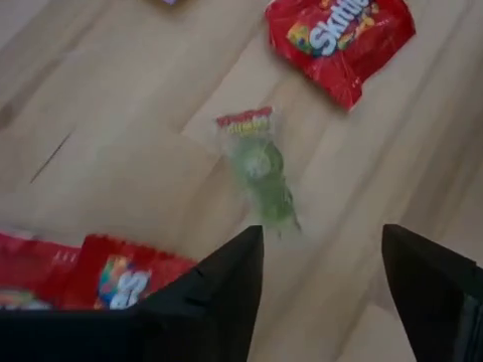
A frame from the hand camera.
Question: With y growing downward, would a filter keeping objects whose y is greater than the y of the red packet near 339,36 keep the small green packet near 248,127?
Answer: yes

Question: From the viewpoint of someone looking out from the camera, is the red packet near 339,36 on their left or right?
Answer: right

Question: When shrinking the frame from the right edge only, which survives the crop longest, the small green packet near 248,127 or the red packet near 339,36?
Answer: the small green packet

